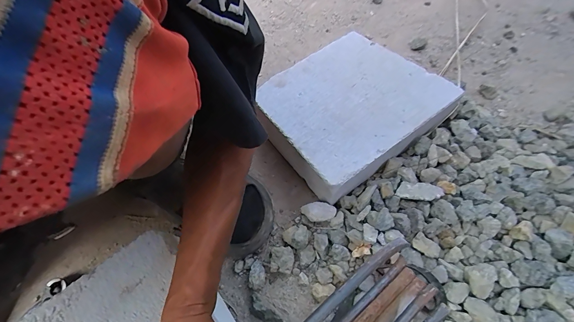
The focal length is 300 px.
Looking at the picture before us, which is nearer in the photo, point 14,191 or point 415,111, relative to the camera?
point 14,191

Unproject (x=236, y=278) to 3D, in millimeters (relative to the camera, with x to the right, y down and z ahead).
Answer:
(-66, 155, 397)

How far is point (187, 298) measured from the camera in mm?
248

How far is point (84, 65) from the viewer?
7.8 centimetres

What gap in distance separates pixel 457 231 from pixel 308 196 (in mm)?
198

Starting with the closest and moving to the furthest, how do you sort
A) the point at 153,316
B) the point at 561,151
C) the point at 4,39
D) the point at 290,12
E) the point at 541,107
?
the point at 4,39 < the point at 153,316 < the point at 561,151 < the point at 541,107 < the point at 290,12

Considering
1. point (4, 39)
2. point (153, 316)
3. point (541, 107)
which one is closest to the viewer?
point (4, 39)

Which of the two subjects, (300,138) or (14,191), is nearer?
(14,191)

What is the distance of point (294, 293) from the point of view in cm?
38.6

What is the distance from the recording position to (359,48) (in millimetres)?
476

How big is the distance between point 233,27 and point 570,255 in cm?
44.0

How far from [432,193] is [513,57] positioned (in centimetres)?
37.3

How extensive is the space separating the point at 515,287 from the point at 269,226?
0.958 ft

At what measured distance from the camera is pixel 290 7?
65.4 centimetres

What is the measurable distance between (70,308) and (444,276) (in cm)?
41.5

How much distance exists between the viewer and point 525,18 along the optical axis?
580 millimetres

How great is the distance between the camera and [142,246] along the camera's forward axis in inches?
13.32

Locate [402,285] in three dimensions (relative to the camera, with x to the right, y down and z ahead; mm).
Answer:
(109, 118, 283)

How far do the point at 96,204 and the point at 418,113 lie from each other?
46.9 cm

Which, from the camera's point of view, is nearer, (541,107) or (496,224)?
(496,224)

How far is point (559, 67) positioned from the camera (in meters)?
0.55

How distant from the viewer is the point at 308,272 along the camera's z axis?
0.39 meters

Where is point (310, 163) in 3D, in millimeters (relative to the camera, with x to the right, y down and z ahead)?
(30, 3, 387)
